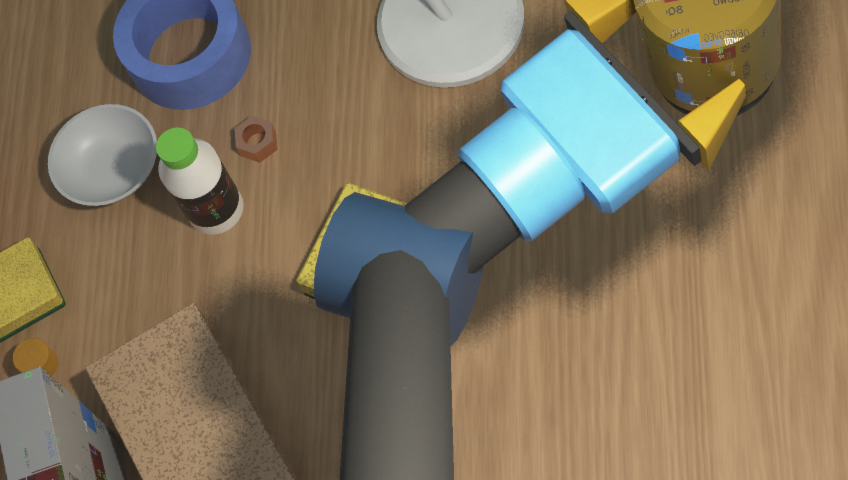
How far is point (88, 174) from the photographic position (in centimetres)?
135.2

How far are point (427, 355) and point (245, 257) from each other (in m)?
0.489

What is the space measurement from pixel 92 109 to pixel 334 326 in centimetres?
29.3

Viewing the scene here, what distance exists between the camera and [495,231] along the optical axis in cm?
93.3

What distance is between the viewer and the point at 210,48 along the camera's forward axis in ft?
4.374

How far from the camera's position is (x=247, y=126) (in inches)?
52.48

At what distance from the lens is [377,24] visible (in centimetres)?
135.8

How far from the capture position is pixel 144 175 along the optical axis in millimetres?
1317

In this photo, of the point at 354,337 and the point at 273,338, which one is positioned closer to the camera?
the point at 354,337

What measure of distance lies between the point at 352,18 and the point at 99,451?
0.443 m

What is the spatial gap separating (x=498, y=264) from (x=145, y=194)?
31.2 centimetres

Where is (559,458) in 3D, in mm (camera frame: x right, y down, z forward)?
(103, 166, 1193)

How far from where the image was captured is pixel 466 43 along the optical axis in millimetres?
1332

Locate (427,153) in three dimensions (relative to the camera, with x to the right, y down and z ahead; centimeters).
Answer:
(0.3, -7.2, 131.6)

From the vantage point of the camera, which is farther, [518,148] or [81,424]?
[81,424]

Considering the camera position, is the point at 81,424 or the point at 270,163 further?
the point at 270,163

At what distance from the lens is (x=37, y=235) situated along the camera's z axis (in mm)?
1340
